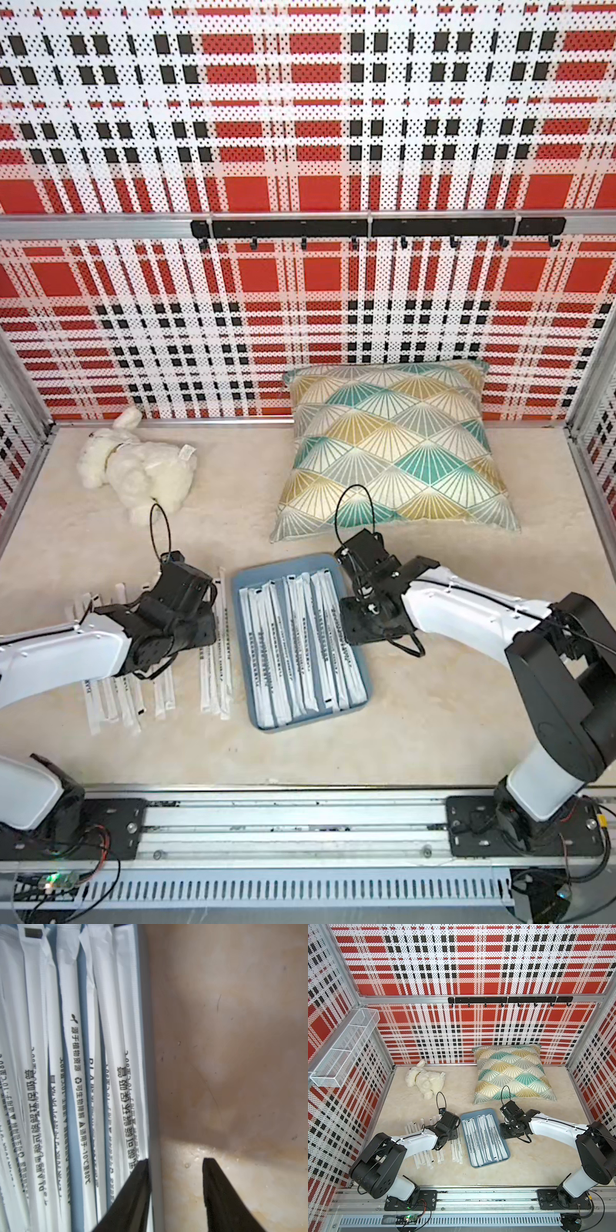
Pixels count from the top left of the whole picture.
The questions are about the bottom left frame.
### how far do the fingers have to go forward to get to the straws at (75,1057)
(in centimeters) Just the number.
4.6

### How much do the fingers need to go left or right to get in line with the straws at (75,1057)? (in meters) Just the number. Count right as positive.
-0.067

